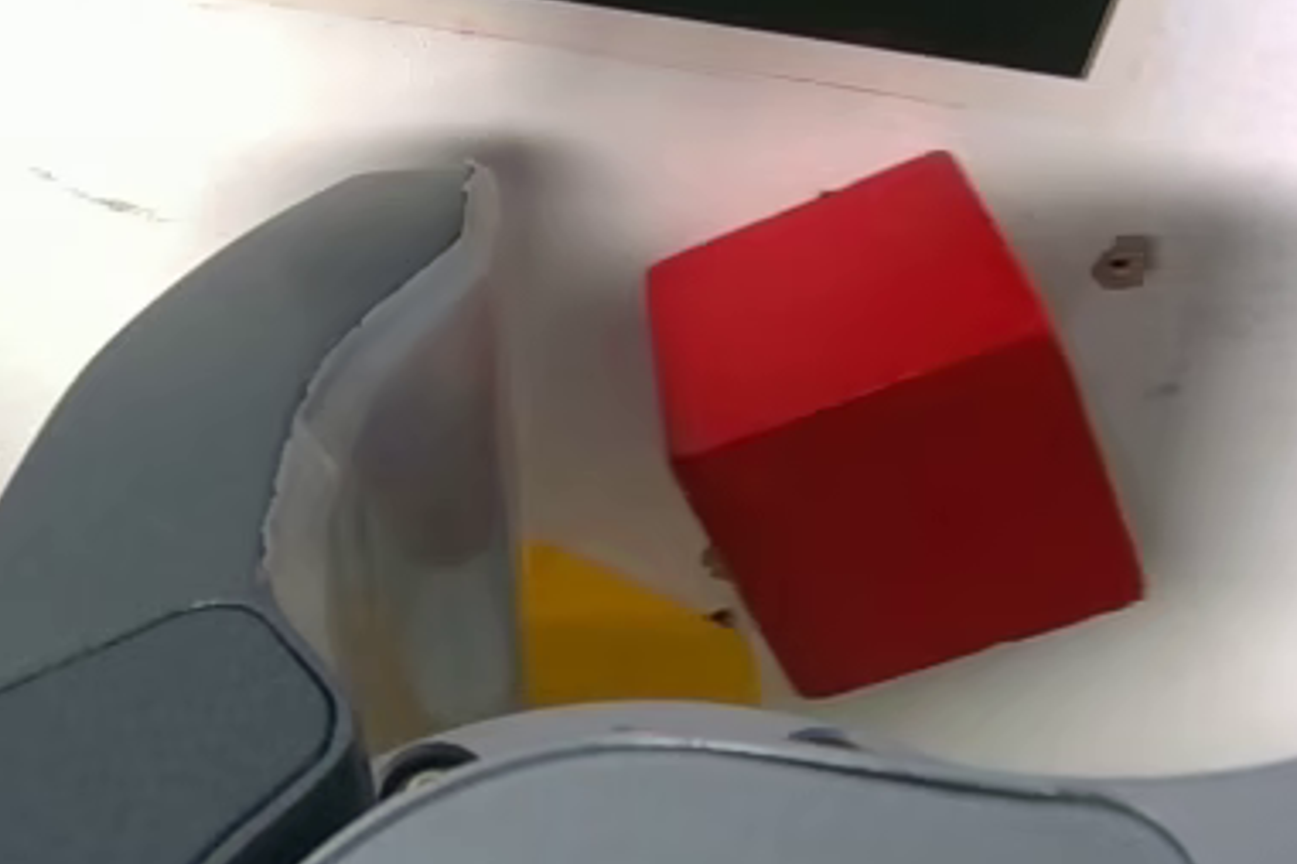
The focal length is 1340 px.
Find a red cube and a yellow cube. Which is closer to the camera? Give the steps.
Red cube: at (885, 425), depth ≈ 13.0 cm
Yellow cube: at (612, 636), depth ≈ 19.4 cm
Comparison: 13.0 < 19.4
Closer to the camera: red cube
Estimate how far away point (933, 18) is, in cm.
15.0
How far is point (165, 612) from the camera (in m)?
0.08
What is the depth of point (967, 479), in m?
0.13
